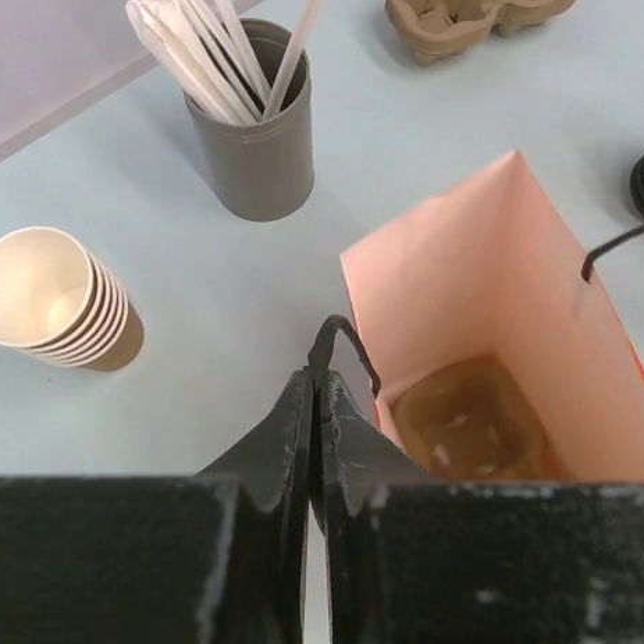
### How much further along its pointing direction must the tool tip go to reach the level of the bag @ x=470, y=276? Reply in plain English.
The bag @ x=470, y=276 is 15.4 cm ahead.

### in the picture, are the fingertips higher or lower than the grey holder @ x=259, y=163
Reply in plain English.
In the picture, the fingertips appear lower than the grey holder @ x=259, y=163.

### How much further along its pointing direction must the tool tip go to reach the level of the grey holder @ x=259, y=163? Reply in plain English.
The grey holder @ x=259, y=163 is 30.8 cm ahead.

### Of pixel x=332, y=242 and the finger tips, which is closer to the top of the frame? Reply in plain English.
Pixel x=332, y=242 is nearer the top of the frame than the finger tips.

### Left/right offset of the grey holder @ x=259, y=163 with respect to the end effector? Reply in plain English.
From here, 5.0 cm to the left.

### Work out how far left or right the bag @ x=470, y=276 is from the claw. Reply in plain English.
Best guess: 9.6 cm to the right.

